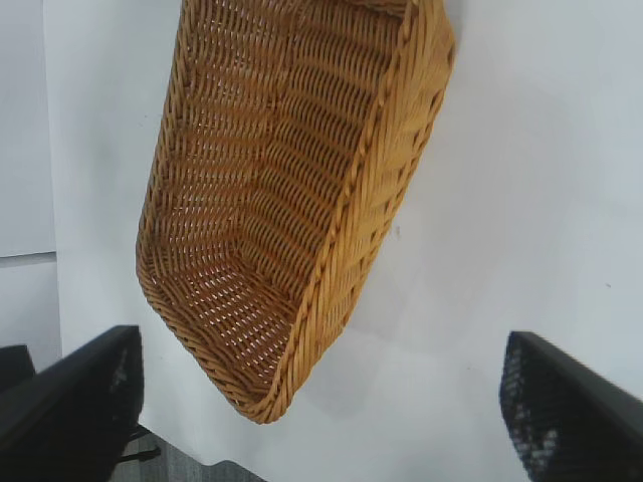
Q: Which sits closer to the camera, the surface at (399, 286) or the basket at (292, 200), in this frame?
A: surface at (399, 286)
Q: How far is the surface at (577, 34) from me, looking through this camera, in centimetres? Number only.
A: 25.7
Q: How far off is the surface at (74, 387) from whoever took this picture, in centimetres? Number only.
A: 9.1
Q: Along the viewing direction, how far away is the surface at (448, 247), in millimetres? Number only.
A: 304
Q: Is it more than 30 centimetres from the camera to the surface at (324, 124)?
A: yes
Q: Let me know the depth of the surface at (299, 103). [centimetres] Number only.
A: 37.1
